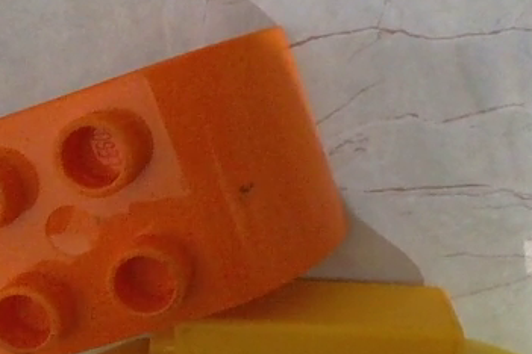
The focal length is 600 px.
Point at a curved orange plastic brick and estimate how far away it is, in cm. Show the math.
Location: (146, 201)
Endpoints: (73, 94), (154, 330)
Span in the image = √((154 - 73)² + (330 - 94)²) = 250 px
Real span ≈ 3.1 cm
Distance from the camera = focal length × real span / span in the image = 600 × 3.1 / 250 = 7.4 cm
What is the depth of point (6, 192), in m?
0.069
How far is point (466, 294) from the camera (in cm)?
9.3
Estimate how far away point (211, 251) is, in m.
0.073
